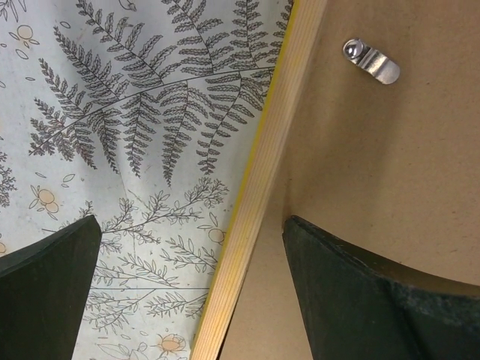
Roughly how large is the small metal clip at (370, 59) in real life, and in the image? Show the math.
Real size: about 2.4 cm
Endpoints: (346, 43), (396, 78)
Size in pixels = sqrt((396 - 346)^2 + (78 - 43)^2) = 61 px
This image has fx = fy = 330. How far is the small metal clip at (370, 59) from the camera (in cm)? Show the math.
Distance from the camera = focal length * real size / size in pixels = 330 * 2.4 / 61 = 13.0 cm
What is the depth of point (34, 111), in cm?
17.4
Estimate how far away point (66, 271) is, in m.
0.111
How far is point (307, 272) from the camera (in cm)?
11.9
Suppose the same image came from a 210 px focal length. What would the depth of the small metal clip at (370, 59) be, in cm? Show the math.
Distance from the camera = focal length * real size / size in pixels = 210 * 2.4 / 61 = 8.3 cm
